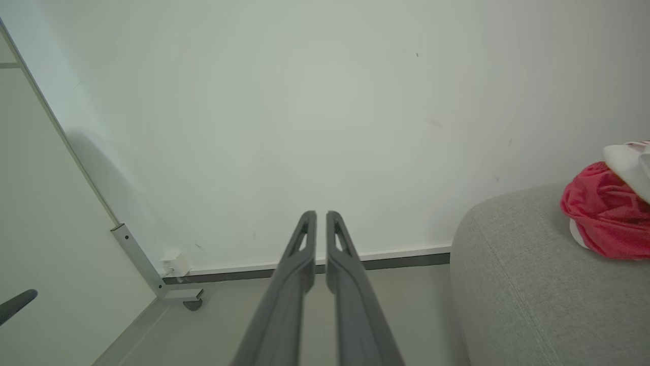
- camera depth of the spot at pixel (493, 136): 58.1 cm
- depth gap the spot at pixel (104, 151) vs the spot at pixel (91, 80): 12.9 cm
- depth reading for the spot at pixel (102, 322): 74.2 cm
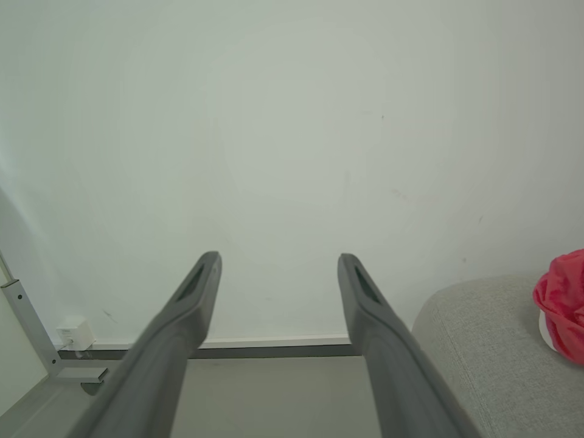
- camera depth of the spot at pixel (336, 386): 71.1 cm
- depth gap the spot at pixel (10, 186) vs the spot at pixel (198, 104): 15.3 cm
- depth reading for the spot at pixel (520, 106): 57.2 cm
